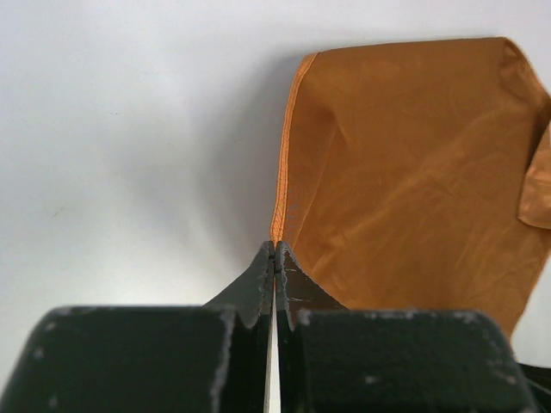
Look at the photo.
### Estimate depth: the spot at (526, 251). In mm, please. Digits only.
458

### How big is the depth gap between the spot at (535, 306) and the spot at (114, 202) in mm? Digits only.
262

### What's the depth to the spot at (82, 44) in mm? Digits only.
223

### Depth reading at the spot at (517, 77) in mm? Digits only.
429

